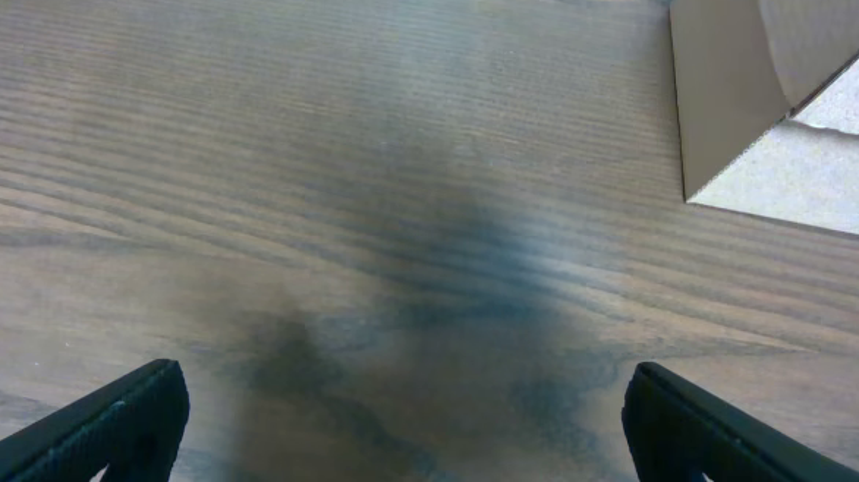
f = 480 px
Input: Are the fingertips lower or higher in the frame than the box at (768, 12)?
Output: lower
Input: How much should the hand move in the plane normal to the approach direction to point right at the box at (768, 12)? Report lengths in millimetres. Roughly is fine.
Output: right by 130 millimetres; up by 64 millimetres
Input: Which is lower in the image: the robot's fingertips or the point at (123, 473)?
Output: the point at (123, 473)
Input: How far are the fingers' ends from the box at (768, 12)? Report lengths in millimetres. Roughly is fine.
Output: 183 millimetres
